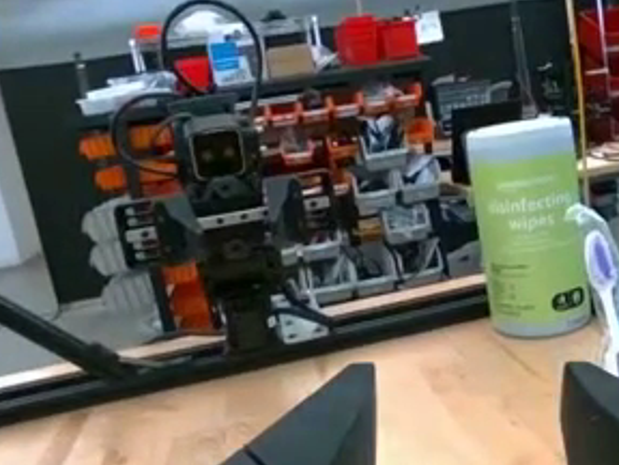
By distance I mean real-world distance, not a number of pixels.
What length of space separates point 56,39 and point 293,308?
514.0cm

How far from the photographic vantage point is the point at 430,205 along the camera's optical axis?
2460 millimetres

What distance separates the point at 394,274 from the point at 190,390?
5.786 ft

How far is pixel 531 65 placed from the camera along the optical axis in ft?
16.57

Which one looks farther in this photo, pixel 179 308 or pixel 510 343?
pixel 179 308

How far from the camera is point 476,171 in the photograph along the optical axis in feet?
2.27

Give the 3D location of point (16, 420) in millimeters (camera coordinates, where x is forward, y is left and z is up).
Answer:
(748, 298, -195)

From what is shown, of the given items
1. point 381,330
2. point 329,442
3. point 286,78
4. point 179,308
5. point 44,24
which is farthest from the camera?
point 44,24

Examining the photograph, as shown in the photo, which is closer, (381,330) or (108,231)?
(381,330)

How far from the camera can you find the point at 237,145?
614mm

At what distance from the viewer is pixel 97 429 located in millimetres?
685

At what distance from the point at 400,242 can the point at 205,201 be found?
1.89m

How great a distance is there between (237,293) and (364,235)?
5.585 ft

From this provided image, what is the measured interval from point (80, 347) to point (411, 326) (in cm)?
35.1

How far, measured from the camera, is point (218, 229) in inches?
23.53

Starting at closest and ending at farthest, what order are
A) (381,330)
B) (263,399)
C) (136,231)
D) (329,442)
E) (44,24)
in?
(329,442)
(136,231)
(263,399)
(381,330)
(44,24)

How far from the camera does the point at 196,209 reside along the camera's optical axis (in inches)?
23.45

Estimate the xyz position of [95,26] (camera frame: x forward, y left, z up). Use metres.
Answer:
(5.381, 1.527, 1.484)

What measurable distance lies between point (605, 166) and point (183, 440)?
2.12 meters

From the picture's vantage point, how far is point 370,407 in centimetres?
9.2

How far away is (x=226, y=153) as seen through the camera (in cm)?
61.5

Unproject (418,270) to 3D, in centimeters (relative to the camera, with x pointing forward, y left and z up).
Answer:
(249.7, -39.8, -13.7)
